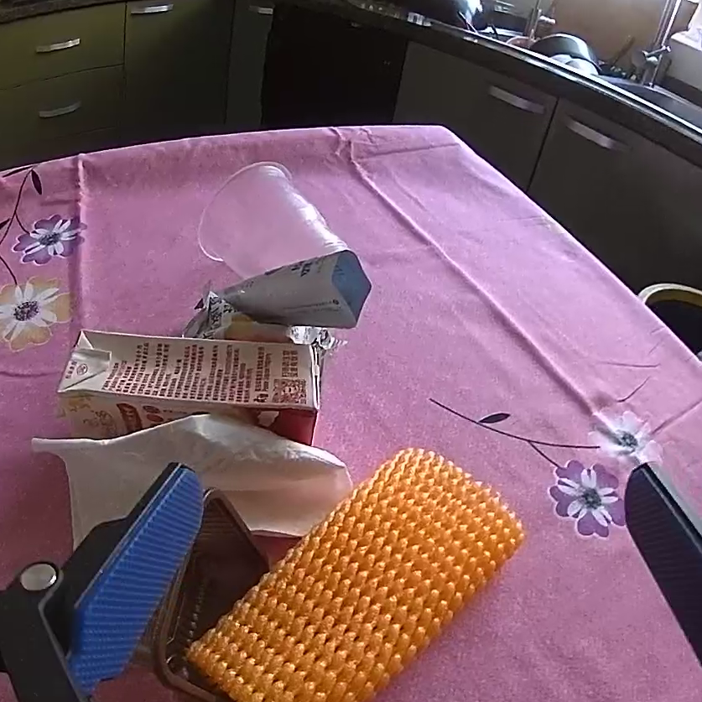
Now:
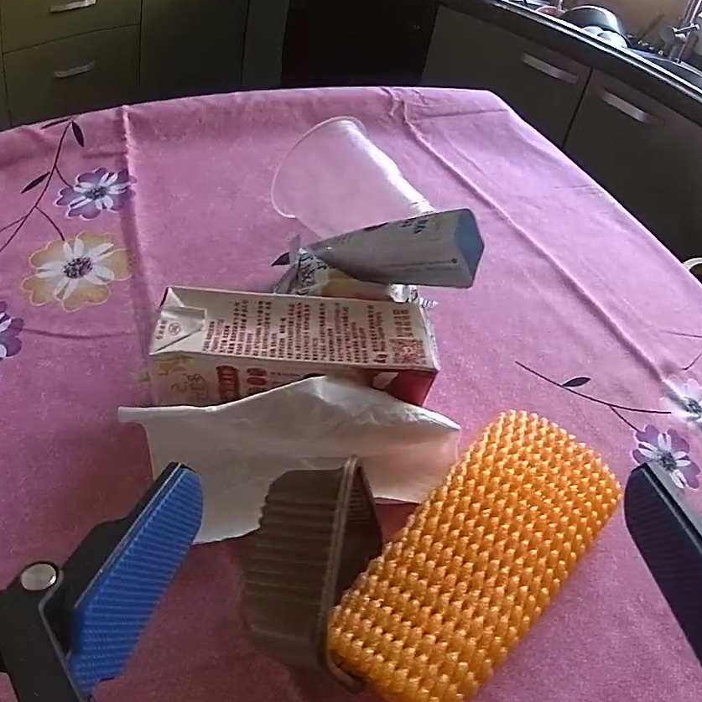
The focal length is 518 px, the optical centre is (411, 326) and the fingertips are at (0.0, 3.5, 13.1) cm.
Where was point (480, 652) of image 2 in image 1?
[341, 685]
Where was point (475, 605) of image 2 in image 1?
[340, 639]
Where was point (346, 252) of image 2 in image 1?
[253, 296]
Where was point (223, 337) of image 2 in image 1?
[123, 377]
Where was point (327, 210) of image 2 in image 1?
[249, 254]
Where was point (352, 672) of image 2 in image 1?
[215, 690]
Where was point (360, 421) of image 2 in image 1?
[240, 457]
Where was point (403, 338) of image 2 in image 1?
[287, 378]
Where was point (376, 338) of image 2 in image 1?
[261, 378]
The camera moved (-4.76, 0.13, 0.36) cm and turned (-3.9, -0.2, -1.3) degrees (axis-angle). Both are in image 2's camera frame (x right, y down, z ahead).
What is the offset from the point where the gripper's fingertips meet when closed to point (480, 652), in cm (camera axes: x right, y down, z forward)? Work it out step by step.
In image 1: (341, 685)
Lens distortion: too large to triangulate
Estimated depth ≈ 14.3 cm
Right of the camera ≈ 2.2 cm
Down from the camera ≈ 10.6 cm
From the fingertips = (right, down, depth) - fingertips = (2.2, 10.6, 14.3) - (0.0, 3.5, 13.1) = (2.2, 7.1, 1.2) cm
Between the fingers? no
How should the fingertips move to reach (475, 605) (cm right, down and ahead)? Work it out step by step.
In image 1: (340, 639)
Lens distortion: too large to triangulate
Estimated depth ≈ 15.5 cm
Right of the camera ≈ 2.2 cm
Down from the camera ≈ 9.4 cm
From the fingertips = (right, down, depth) - fingertips = (2.2, 9.4, 15.5) - (0.0, 3.5, 13.1) = (2.2, 5.9, 2.4) cm
Between the fingers? no
